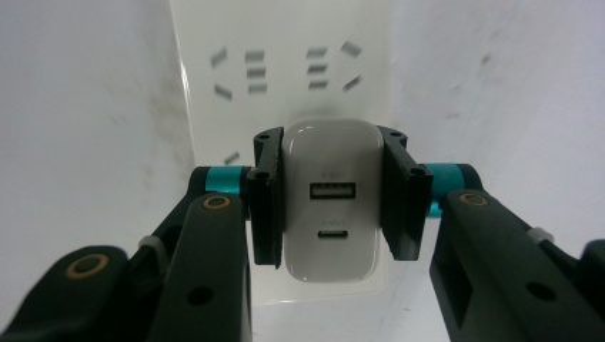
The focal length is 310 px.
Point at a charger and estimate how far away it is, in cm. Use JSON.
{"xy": [330, 147], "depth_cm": 8.9}
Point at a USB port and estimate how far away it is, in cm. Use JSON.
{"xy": [324, 190], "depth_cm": 8.7}
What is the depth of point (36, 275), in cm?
17.7
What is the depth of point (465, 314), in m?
0.06
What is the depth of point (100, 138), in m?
0.16
